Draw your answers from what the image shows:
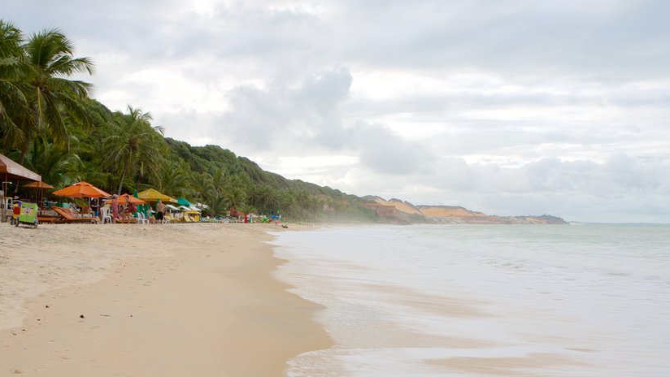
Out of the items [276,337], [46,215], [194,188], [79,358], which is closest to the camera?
[79,358]

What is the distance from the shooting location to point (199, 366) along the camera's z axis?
14.6 ft

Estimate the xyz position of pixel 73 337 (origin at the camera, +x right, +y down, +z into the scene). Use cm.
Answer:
(-239, 137, 483)

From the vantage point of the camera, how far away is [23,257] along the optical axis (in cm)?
906

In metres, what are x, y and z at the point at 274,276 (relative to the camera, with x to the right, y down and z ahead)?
(-1.43, 2.07, 12.59)

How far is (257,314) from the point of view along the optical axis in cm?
720

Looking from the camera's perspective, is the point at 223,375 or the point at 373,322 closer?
the point at 223,375

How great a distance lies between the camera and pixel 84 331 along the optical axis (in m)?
5.11

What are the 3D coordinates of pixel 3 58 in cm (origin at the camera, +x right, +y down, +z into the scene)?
(-1259, -495, 2009)

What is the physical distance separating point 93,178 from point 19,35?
55.9ft

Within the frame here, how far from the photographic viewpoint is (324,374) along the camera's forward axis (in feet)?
15.2

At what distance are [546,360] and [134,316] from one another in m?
4.47

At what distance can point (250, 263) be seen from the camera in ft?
51.5

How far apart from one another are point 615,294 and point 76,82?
79.5ft

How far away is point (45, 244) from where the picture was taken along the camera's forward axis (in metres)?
11.6

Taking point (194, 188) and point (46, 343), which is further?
point (194, 188)

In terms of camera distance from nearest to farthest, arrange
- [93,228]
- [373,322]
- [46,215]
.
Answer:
[373,322], [93,228], [46,215]

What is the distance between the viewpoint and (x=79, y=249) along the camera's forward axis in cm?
1221

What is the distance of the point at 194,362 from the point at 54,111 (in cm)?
2244

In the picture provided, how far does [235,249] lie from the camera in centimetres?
2188

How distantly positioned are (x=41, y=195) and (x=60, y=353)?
25233 mm

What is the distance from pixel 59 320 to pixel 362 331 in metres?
3.41

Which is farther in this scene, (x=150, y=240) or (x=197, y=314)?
(x=150, y=240)
